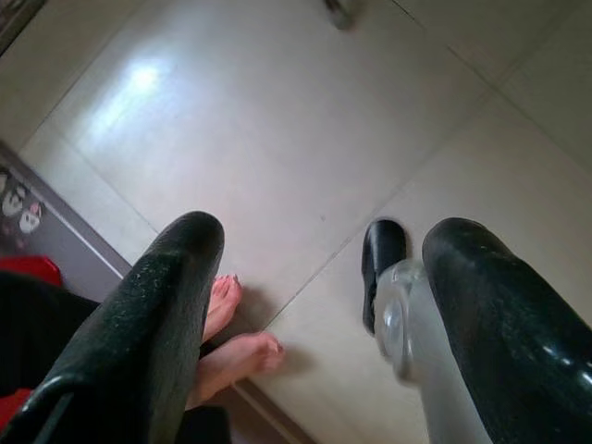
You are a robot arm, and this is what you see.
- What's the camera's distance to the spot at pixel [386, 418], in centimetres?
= 65.0
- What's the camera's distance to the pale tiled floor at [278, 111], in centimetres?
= 68.1
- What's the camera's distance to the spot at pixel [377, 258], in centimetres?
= 59.0
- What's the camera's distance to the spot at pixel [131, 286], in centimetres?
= 6.5
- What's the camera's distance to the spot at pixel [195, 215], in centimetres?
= 10.4
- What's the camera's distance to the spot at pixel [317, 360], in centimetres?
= 66.8
